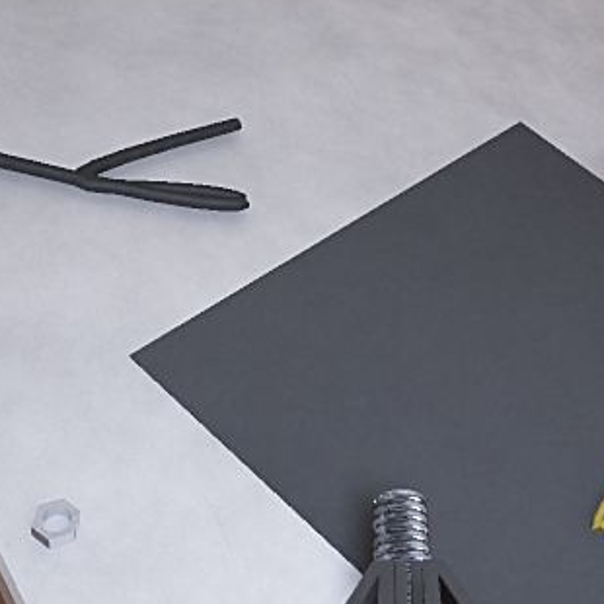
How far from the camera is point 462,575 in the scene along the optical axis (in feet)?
0.875

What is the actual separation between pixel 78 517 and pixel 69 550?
0.43 inches

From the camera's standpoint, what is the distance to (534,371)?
0.346m

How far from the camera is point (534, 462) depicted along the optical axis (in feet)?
1.014

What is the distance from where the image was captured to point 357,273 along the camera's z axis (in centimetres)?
36.1

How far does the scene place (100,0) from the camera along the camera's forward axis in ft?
1.526

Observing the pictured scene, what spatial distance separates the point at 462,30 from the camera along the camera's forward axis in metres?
0.571

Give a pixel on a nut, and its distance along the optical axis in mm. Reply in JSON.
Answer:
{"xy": [49, 511], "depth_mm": 248}

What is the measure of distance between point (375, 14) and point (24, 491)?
424 millimetres

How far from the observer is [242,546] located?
258mm

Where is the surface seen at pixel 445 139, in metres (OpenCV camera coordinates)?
(0.090, -0.101, 0.463)

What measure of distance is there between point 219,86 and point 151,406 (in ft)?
0.723

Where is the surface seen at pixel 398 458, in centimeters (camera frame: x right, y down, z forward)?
(3.9, 6.3, 29.5)

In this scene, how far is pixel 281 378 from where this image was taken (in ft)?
1.012
